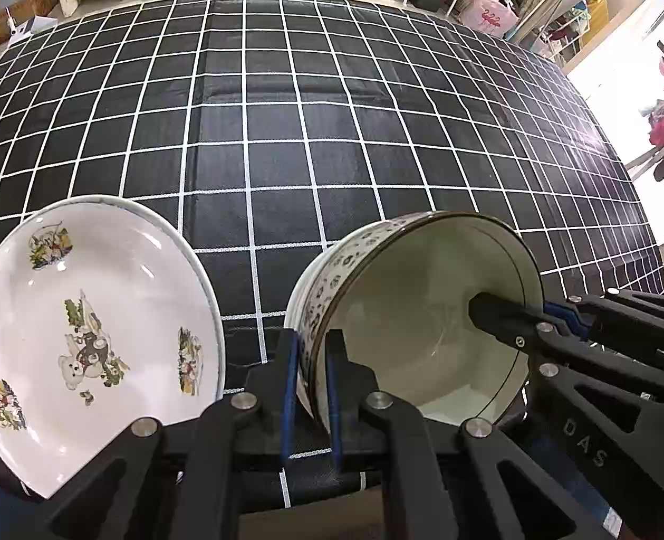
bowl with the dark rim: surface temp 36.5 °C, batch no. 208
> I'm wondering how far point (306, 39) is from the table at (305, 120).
14.0 cm
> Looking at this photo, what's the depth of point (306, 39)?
30.0 cm
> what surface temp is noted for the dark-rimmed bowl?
36.5 °C
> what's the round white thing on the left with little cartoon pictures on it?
a shallow dish or plate
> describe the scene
Black gripper jaws are around a bowl with a patterned outside and a dark rim, next to a white decorated dish on a black surface with a white grid.
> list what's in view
patterned bowl, white decorated dish, black grid-covered table, black gripper jaws, background clutter
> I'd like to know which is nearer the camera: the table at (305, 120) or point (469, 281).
point (469, 281)
